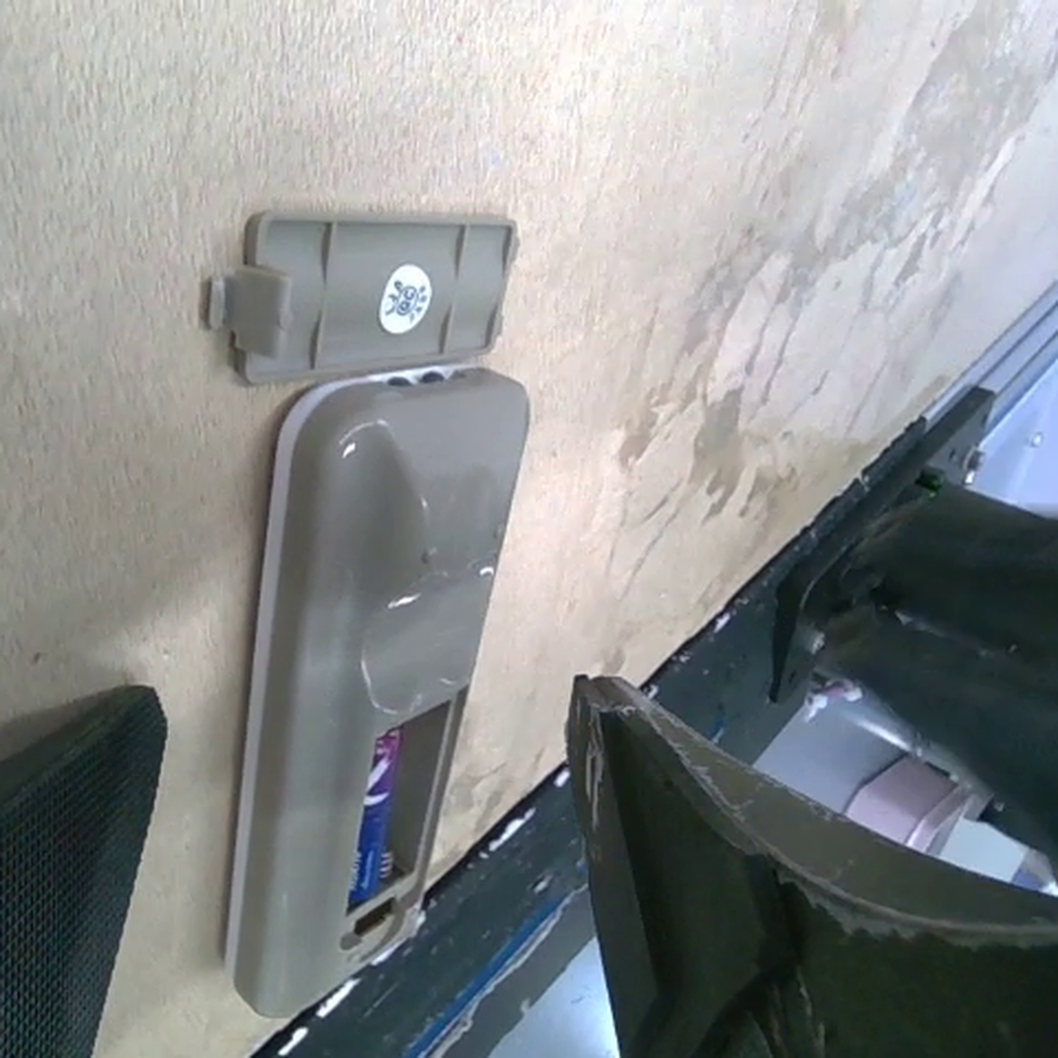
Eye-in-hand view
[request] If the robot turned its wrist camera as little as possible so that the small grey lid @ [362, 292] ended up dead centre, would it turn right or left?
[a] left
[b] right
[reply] a
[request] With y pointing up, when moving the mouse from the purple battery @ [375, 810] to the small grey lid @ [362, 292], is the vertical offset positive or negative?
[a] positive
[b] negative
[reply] a
